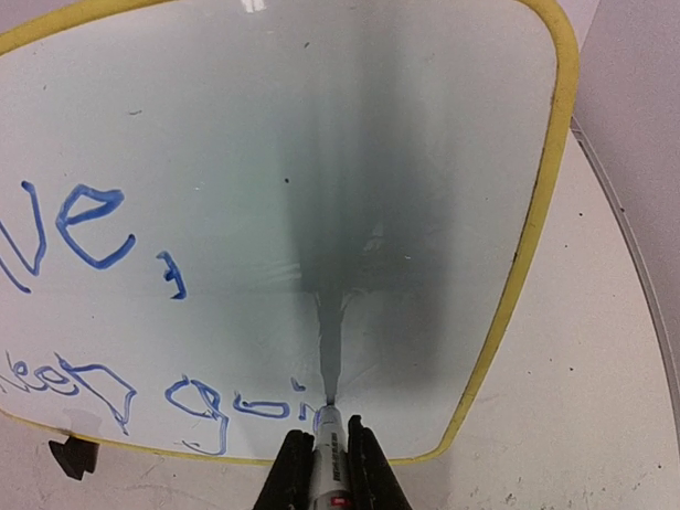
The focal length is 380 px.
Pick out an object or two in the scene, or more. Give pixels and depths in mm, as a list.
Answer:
- marker (329, 442): 84 mm

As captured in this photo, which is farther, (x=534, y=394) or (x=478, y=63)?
(x=534, y=394)

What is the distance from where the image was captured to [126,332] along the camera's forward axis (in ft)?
0.392

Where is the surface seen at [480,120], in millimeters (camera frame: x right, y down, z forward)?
(32, -30, 79)

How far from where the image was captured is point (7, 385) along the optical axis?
15.3 centimetres

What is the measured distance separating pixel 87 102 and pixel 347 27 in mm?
63

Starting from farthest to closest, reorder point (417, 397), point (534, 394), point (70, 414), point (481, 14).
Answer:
point (534, 394), point (70, 414), point (417, 397), point (481, 14)

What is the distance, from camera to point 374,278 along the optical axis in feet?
0.349

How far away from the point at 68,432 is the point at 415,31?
27.2 centimetres

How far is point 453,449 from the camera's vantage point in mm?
207

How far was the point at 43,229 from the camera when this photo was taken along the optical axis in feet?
0.303

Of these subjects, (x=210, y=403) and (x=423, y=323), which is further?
(x=210, y=403)

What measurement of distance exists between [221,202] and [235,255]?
0.64 inches

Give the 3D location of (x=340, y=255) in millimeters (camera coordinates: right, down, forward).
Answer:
(0, 0, 101)

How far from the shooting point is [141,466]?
0.196 meters

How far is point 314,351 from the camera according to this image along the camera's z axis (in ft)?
0.409

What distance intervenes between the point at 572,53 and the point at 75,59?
114mm

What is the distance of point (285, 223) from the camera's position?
95 mm
